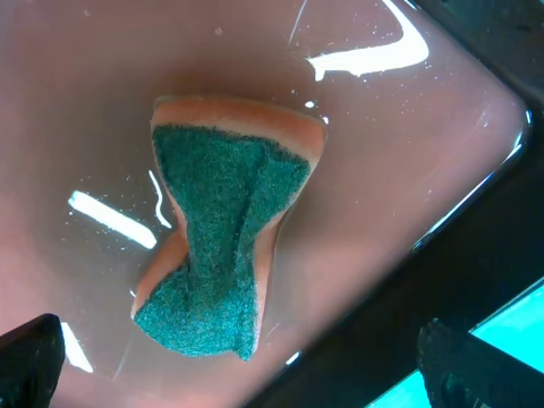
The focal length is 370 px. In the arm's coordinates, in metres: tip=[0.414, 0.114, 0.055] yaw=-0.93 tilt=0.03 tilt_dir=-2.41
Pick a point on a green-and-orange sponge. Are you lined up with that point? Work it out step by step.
Green-and-orange sponge: at (220, 228)
Where the gripper would land: (240, 269)
Gap right in the image ~ -0.006 m
Gap up in the image ~ 0.016 m
Image right, in the arm's axes = (cos(yaw), sin(yaw)) = (cos(-0.93), sin(-0.93)) = (0.598, -0.802)
Image up, in the arm's axes = (-sin(yaw), cos(yaw)) = (0.802, 0.598)
Move = gap right * image right + gap up * image up = -0.006 * (0.598, -0.802) + 0.016 * (0.802, 0.598) = (0.009, 0.014) m
Goal = tip + move = (0.414, 0.114) + (0.009, 0.014) = (0.423, 0.128) m
Length of the move = sqrt(0.009**2 + 0.014**2) = 0.017 m
Lined up (within 0.02 m)? 0.017 < 0.02, so yes
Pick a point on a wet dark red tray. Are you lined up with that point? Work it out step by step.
Wet dark red tray: at (27, 170)
Where the gripper would land: (240, 269)
Gap right in the image ~ -0.078 m
Gap up in the image ~ 0.022 m
Image right, in the arm's axes = (cos(yaw), sin(yaw)) = (cos(-0.93), sin(-0.93)) = (0.598, -0.802)
Image up, in the arm's axes = (-sin(yaw), cos(yaw)) = (0.802, 0.598)
Move = gap right * image right + gap up * image up = -0.078 * (0.598, -0.802) + 0.022 * (0.802, 0.598) = (-0.029, 0.076) m
Goal = tip + move = (0.414, 0.114) + (-0.029, 0.076) = (0.385, 0.190) m
Length of the move = sqrt((-0.029)**2 + 0.076**2) = 0.081 m
Lined up (within 0.02 m)? 0.081 >= 0.02, so no
